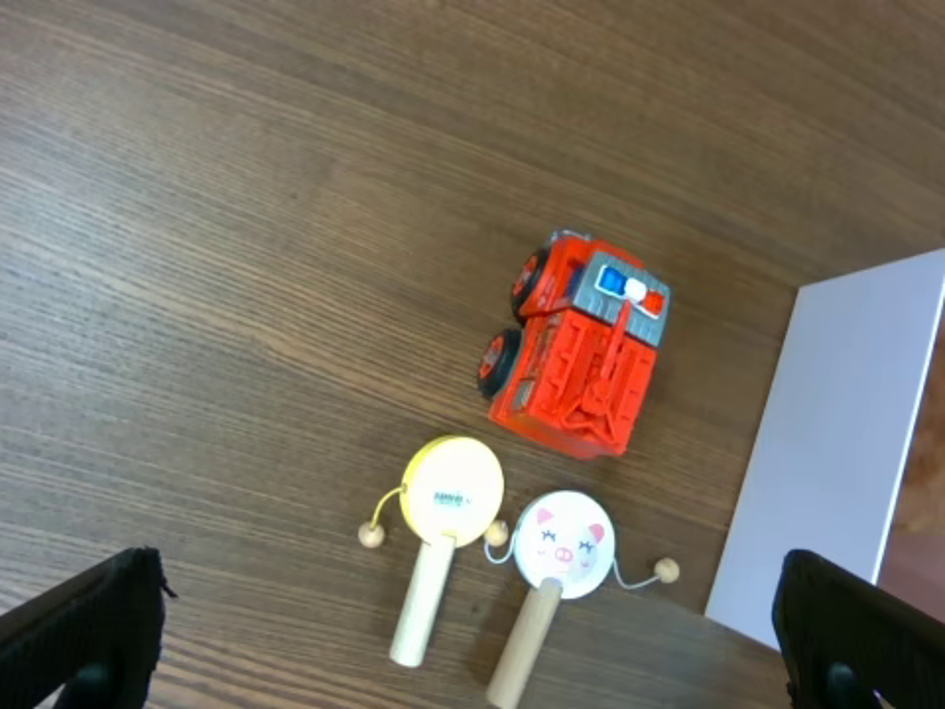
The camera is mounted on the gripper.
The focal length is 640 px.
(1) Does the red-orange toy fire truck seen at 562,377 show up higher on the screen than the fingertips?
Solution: Yes.
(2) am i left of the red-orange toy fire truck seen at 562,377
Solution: Yes.
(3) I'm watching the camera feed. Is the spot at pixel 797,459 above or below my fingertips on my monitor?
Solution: Above.
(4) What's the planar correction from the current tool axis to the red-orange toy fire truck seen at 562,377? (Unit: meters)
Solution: right 0.034, down 0.043
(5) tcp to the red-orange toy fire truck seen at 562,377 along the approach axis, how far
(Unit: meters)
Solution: 0.146
